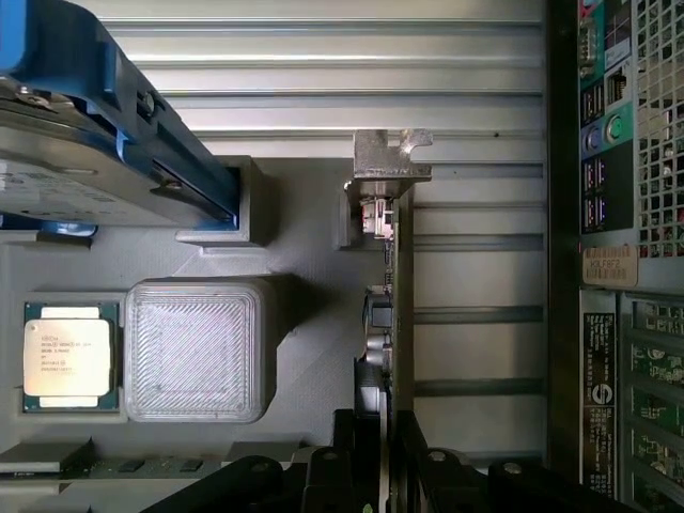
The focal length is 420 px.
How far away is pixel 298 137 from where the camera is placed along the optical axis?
0.229 metres

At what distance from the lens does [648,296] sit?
19.2cm

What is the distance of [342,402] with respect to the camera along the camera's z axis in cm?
21.9

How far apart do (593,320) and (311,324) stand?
14.4 centimetres

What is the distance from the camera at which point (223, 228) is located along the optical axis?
185 millimetres

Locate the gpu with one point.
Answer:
[403,278]

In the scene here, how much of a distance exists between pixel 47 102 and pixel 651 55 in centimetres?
20.4

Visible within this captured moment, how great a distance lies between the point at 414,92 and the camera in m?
0.230

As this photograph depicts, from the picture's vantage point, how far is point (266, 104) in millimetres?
230

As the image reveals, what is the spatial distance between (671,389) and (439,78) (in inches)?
7.34

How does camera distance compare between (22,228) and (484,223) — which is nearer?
(22,228)

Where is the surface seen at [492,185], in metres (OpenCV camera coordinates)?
(0.083, -0.042, 0.229)

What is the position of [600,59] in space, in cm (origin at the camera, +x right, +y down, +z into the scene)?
(12.1, -9.5, 19.5)

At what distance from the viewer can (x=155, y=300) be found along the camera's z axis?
0.080 m

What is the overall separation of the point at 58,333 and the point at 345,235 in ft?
0.487

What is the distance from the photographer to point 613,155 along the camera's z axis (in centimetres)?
18.7

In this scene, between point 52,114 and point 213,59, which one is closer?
point 52,114
